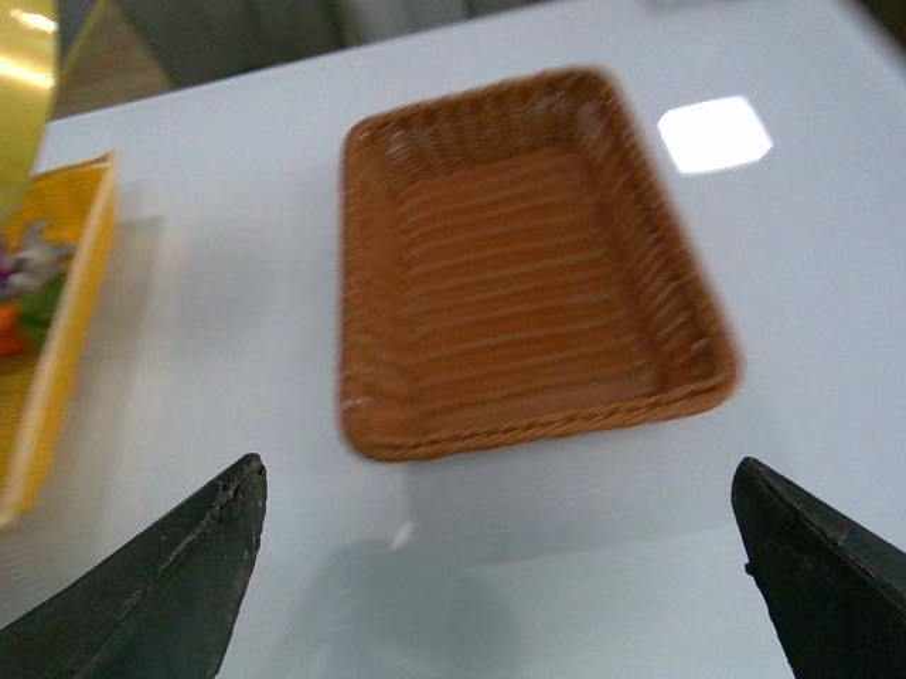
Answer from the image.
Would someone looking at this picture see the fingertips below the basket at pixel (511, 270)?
yes
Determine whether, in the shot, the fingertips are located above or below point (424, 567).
above
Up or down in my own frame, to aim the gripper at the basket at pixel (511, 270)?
down
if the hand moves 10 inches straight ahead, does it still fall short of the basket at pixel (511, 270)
yes
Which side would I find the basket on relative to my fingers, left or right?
right
